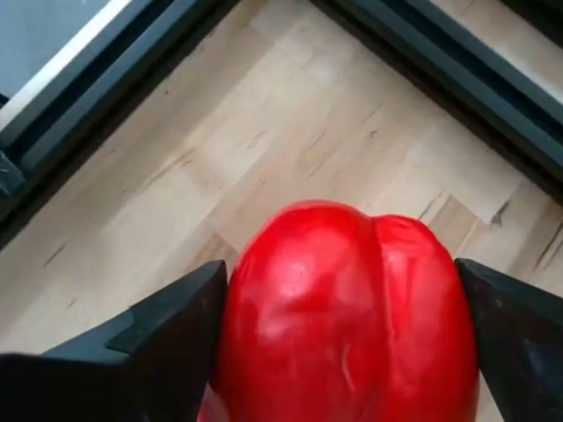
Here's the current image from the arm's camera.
camera depth of the spot at x=40, y=206 (centimeters): 14.7
the spot at x=549, y=368 camera range (centimeters): 6.6
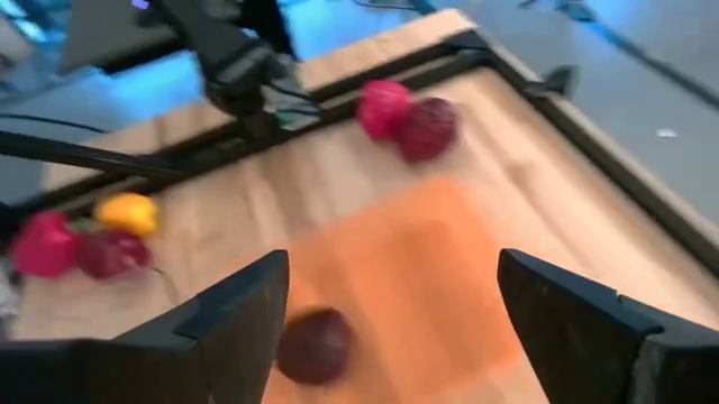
camera depth of the spot at x=661, y=165 (centimeters): 141.6
the spot at x=378, y=259 camera range (centimeters): 41.5
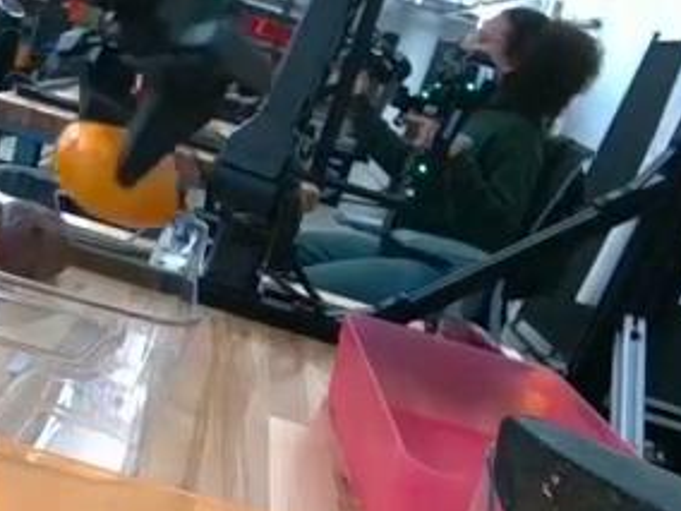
camera depth of the spot at x=339, y=56 (centimeters): 75.6
the spot at x=281, y=248 camera range (centimeters): 78.9
